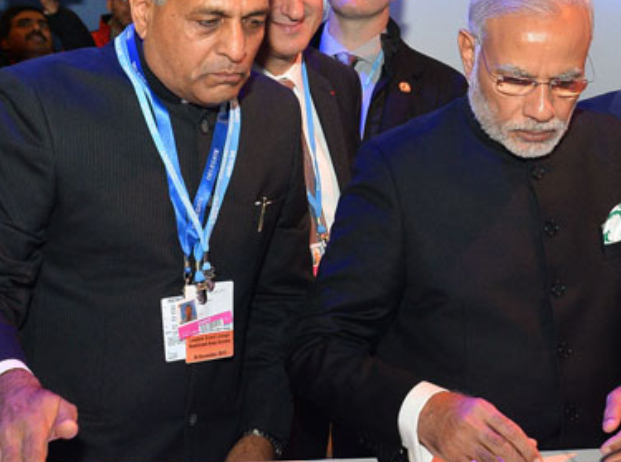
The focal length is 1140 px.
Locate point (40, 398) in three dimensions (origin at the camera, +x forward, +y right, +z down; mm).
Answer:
(1652, -387, 239)

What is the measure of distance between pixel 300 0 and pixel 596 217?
119cm

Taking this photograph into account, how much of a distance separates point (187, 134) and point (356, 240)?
40cm

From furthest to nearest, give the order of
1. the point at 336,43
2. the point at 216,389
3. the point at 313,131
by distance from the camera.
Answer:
the point at 336,43
the point at 313,131
the point at 216,389

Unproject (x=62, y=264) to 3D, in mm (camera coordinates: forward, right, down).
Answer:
(2206, -477, 63)

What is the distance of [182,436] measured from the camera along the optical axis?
227 centimetres

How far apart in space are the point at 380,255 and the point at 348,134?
3.94ft

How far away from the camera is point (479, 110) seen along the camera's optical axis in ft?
7.67

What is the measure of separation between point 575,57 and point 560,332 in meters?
0.55

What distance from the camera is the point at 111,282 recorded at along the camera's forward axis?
2196 mm

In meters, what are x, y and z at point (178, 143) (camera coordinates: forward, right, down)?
(2.26, -0.26, -0.17)

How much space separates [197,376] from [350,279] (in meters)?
0.36

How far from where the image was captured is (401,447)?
192 cm

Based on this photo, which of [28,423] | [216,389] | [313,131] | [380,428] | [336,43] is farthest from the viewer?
[336,43]

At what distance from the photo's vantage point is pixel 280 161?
7.79 ft

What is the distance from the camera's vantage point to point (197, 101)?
222 cm

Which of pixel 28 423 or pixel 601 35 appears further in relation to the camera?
pixel 601 35

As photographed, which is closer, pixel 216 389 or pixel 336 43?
pixel 216 389

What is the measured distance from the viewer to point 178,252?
2212 millimetres

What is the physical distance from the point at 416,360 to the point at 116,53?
0.87m

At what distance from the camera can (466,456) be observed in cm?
179

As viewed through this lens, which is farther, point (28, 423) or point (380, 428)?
point (380, 428)

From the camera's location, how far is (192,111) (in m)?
2.28
